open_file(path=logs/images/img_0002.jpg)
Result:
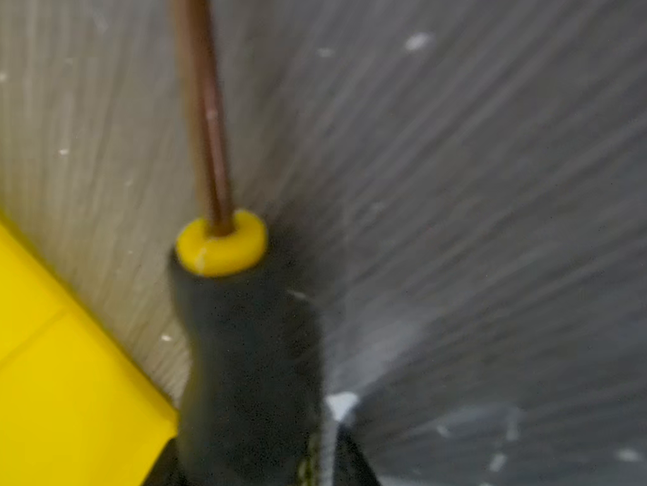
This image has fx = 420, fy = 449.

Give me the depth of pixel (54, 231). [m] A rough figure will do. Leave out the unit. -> 0.10
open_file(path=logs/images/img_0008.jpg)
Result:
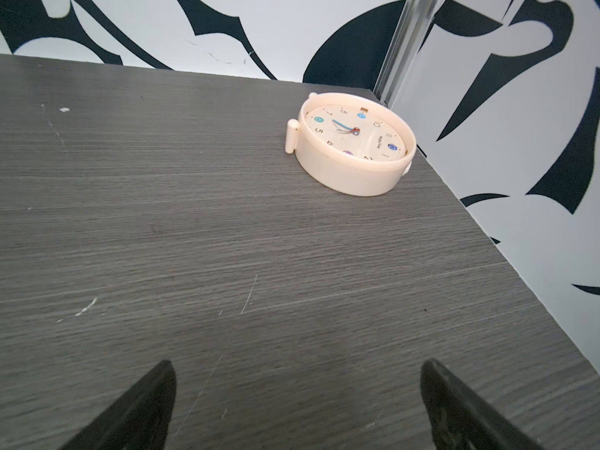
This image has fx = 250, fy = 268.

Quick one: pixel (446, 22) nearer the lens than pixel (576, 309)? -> No
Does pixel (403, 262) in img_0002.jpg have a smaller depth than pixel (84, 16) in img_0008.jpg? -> Yes
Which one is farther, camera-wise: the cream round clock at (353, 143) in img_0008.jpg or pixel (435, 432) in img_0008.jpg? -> cream round clock at (353, 143) in img_0008.jpg
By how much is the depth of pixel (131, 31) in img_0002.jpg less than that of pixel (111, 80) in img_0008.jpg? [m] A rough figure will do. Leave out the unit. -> 0.24
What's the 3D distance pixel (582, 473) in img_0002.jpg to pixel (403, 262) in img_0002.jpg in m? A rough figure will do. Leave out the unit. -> 0.04
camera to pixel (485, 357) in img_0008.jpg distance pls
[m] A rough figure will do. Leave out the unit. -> 0.17
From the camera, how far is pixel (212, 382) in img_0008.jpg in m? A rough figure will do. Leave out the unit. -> 0.13
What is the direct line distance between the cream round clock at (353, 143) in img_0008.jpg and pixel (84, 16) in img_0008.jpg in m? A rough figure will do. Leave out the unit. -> 0.37
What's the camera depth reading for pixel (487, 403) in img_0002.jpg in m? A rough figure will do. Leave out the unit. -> 0.07
